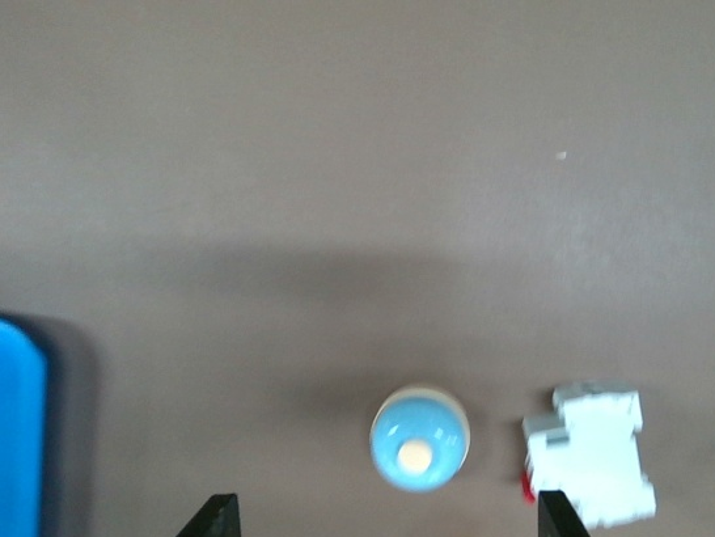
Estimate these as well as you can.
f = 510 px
**Question:** Checking alignment with the bell near x=419, y=439: does the arm go left or right? Answer in JSON.
**Answer:** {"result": "right"}

**Question:** Advance the TCP 200 mm along its approach direction: would it remain short of the bell near x=419, y=439? Answer in JSON.
**Answer:** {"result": false}

